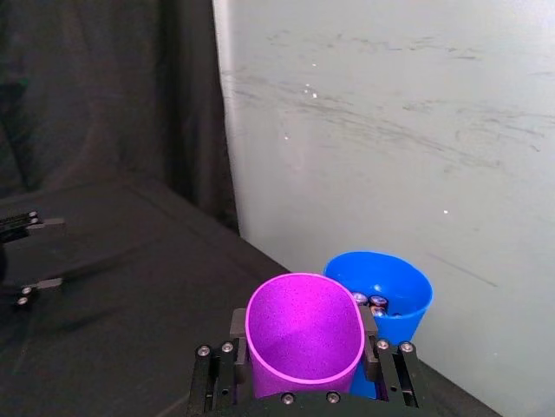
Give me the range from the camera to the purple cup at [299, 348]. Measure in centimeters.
17.4
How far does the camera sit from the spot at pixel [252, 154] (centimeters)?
94.5
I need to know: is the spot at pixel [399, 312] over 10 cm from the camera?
Yes.
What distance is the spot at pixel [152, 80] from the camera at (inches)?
29.9
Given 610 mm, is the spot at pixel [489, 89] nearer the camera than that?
Yes.
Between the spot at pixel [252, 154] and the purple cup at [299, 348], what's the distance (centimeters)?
80.6
